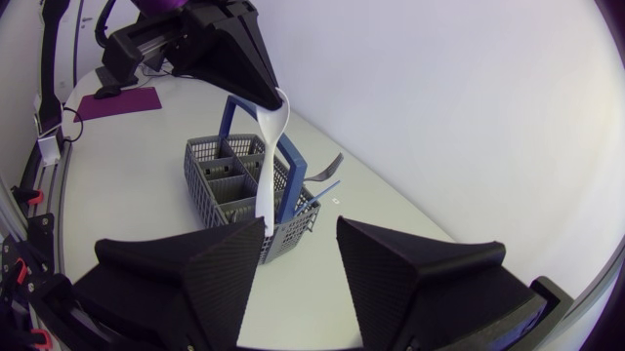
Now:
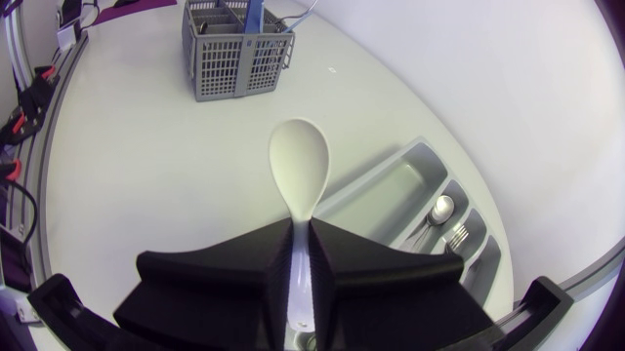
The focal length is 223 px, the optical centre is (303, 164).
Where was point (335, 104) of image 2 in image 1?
hidden
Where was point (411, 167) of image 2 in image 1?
hidden
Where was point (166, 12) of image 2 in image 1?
[153, 116]
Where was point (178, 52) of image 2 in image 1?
[183, 194]
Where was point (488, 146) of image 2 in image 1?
[476, 233]
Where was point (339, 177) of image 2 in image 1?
hidden
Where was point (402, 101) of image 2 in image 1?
[399, 216]
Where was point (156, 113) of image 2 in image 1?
hidden
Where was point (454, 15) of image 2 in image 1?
[442, 118]
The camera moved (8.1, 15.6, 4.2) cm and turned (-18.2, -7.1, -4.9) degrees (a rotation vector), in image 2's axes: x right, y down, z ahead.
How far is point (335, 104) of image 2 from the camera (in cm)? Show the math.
Same point in image 1: hidden, so can't triangulate
Depth ≈ 41.7 cm
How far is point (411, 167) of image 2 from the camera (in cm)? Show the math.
Same point in image 1: hidden, so can't triangulate
Depth ≈ 37.0 cm
